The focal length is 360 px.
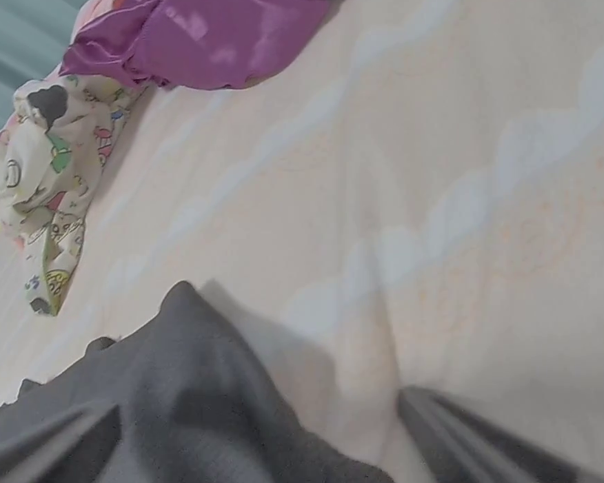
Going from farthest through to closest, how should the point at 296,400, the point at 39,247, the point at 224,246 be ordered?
the point at 39,247, the point at 224,246, the point at 296,400

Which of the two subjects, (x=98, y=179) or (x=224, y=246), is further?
(x=98, y=179)

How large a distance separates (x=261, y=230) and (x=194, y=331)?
44mm

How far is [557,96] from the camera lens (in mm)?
80

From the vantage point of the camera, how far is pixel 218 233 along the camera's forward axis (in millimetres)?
150

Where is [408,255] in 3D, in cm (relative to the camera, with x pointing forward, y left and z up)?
(9.4, -2.8, -0.4)

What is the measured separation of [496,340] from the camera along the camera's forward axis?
2.88 inches

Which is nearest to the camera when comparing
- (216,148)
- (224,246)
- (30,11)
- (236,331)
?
(236,331)

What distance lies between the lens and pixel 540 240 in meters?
0.07

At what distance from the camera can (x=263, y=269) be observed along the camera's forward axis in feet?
0.41

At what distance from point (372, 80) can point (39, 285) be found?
271 mm

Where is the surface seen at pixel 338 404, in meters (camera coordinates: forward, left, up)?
(0.090, -0.010, -0.043)

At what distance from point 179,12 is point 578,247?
21.0 centimetres

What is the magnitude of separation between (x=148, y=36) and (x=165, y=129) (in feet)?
0.23

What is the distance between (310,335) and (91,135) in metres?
0.31

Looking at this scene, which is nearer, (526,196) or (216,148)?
(526,196)

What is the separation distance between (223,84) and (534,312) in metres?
0.19

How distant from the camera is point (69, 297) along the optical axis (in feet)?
0.80

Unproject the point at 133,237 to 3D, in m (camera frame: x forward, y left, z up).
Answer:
(0.205, 0.103, 0.002)

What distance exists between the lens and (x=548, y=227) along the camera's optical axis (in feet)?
0.24

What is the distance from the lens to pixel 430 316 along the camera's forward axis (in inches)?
3.32

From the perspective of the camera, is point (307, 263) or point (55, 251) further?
point (55, 251)

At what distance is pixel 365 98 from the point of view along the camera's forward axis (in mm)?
124
